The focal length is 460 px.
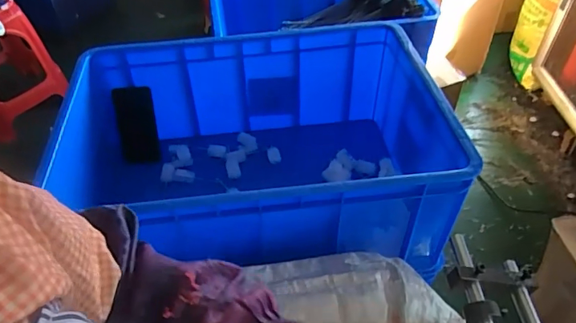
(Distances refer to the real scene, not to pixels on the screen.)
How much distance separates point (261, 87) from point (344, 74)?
179mm

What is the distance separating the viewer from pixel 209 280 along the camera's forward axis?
14.79 inches

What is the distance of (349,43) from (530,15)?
137.6 centimetres

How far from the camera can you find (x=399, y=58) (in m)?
0.878

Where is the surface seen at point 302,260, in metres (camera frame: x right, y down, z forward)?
(0.019, 0.142, 0.671)

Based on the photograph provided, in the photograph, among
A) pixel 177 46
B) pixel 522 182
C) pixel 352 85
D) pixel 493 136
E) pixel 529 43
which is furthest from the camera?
pixel 529 43

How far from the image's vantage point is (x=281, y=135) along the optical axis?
1038 mm

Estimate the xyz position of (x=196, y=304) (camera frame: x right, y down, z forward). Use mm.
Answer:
(-72, 110, 354)

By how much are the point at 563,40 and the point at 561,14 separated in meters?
0.093

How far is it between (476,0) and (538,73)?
0.369 metres

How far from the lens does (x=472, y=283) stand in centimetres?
49.3

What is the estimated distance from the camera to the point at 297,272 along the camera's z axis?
2.145 ft

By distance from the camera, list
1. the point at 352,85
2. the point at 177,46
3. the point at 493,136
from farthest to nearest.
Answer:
the point at 493,136 > the point at 352,85 > the point at 177,46

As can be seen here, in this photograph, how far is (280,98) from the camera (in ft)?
3.267

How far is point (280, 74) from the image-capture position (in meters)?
0.950

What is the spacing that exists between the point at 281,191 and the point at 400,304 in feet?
0.690

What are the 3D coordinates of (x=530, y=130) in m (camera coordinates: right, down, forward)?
(0.923, -0.123, 1.804)

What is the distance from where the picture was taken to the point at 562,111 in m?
1.689

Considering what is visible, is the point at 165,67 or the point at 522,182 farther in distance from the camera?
the point at 522,182

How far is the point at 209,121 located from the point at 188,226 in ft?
1.462

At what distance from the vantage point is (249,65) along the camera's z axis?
0.927 meters

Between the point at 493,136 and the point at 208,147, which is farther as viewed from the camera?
the point at 493,136

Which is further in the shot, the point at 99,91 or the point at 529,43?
the point at 529,43
